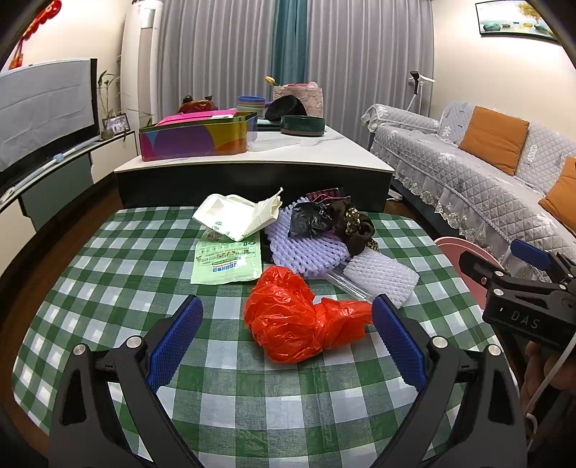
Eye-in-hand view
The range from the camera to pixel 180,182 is 39 centimeters.
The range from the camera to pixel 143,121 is 142 centimeters.
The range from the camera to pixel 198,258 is 30 centimeters.
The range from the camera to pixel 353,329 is 18 centimeters.
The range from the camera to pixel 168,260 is 30 centimeters.
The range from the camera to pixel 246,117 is 40 centimeters.
